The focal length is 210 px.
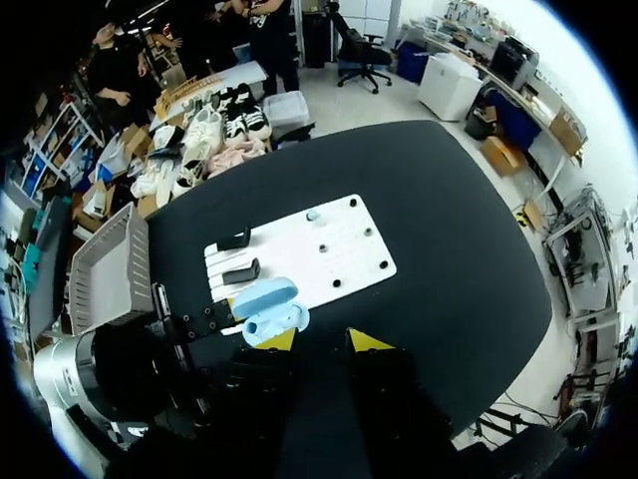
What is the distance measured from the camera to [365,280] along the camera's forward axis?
1.051 feet

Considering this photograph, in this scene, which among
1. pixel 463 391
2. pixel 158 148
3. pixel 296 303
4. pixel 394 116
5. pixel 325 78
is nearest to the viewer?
pixel 296 303

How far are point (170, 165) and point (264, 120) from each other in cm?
45.8

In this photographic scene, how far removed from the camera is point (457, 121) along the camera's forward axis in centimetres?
164.4

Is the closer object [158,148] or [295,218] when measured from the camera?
[295,218]

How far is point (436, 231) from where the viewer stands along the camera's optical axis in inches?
14.06

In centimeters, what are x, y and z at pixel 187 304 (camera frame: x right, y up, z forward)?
(-24.2, -9.7, 31.1)

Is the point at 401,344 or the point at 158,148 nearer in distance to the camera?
the point at 401,344

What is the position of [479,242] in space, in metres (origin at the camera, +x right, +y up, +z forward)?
(0.324, 0.016, 0.349)

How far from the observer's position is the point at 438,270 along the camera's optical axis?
33.1cm

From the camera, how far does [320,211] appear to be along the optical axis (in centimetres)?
36.2

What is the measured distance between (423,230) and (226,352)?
1.321 feet

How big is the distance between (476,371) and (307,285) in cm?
35.4

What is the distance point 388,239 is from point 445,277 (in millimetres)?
126

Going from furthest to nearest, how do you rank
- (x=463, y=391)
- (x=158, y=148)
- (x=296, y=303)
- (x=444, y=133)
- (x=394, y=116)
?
1. (x=394, y=116)
2. (x=158, y=148)
3. (x=444, y=133)
4. (x=463, y=391)
5. (x=296, y=303)

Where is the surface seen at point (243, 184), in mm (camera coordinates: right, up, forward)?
(-164, 137, 398)

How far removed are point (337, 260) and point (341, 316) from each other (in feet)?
0.287

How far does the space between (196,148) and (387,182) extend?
2.393 ft

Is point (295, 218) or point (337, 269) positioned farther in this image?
point (295, 218)

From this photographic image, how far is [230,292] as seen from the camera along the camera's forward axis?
313 millimetres

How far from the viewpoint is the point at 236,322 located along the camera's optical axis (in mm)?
143

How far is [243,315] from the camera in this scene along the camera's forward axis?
0.135 meters

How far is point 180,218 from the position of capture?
1.228ft
